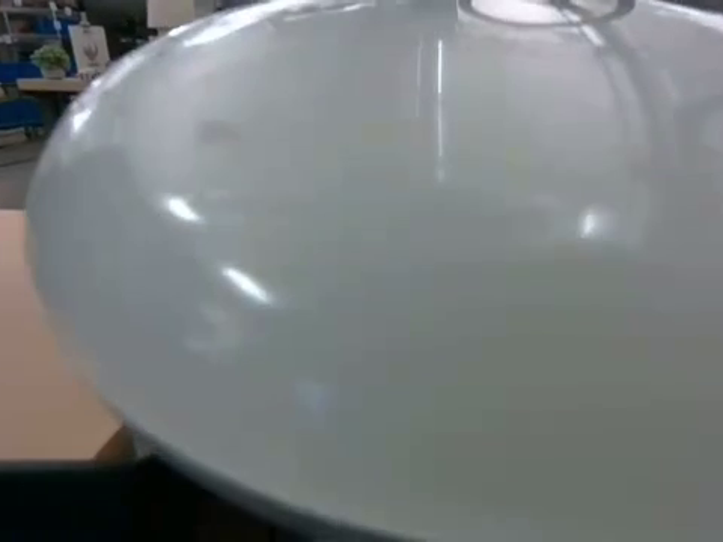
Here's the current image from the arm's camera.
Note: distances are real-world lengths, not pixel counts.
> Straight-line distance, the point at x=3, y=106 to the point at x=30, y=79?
It's about 315 centimeters.
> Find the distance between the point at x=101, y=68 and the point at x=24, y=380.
I'd say 229 centimeters.
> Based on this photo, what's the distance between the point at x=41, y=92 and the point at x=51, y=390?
They're about 241 centimeters apart.
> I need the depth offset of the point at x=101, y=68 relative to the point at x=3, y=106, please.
Close to -240 centimeters.
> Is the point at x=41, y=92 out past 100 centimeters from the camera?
yes
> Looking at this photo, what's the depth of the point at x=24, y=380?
About 56 centimeters from the camera.
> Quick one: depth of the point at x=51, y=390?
Its depth is about 54 centimeters.
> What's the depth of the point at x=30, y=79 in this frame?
It's roughly 232 centimeters from the lens.
